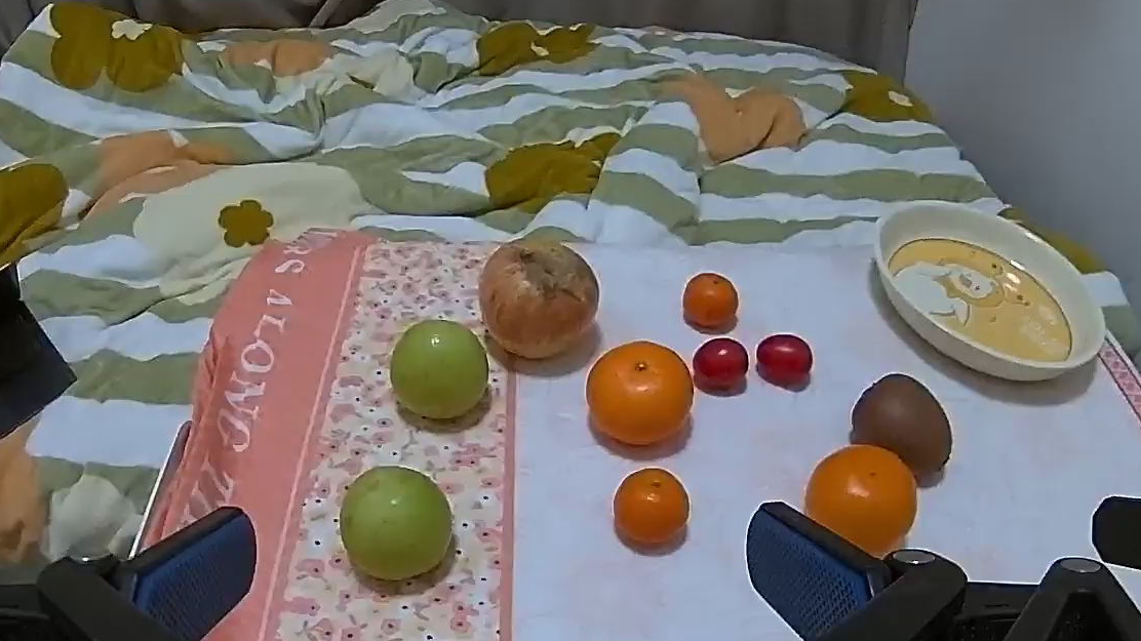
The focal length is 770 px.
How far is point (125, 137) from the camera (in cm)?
97.4
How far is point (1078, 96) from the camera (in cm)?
91.2
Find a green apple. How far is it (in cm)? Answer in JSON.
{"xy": [397, 523], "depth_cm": 33.4}
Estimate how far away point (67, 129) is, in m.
1.015
